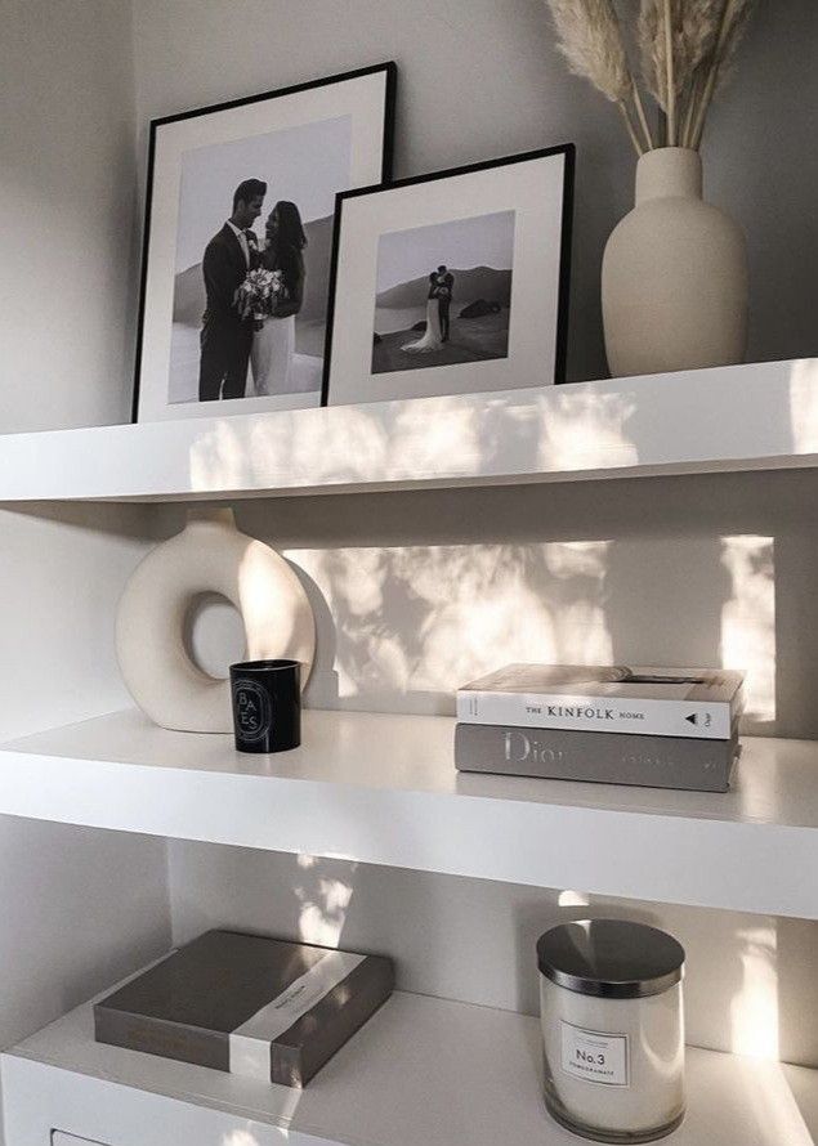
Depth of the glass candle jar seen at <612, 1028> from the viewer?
about 1.50m
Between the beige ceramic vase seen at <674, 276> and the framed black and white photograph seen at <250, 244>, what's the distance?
about 0.59m
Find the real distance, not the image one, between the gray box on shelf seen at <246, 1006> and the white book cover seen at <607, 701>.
about 0.58m
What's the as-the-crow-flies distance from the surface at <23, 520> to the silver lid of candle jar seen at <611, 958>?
about 0.81m
